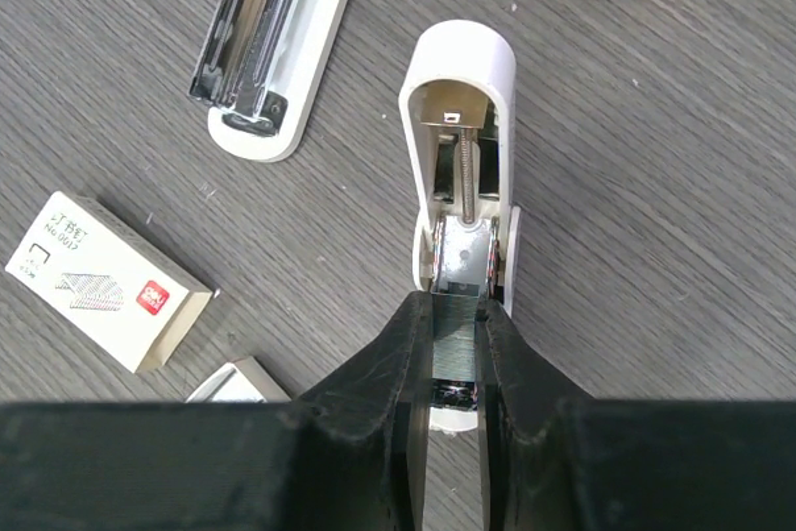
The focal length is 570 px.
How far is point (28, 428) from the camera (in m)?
0.033
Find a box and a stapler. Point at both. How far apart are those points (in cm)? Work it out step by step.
Box: at (83, 261), depth ≈ 17.2 cm
Stapler: at (278, 15), depth ≈ 16.2 cm
Offset in the image plane ≈ 9.5 cm
Depth offset = 17.2 - 16.2 = 1.0 cm
Straight-line distance = sqrt(offset in the image plane^2 + depth offset^2) = sqrt(9.5^2 + 1.0^2) = 9.6 cm
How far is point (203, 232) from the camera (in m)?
0.186
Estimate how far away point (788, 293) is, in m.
0.164
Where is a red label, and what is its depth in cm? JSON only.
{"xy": [153, 297], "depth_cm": 16.9}
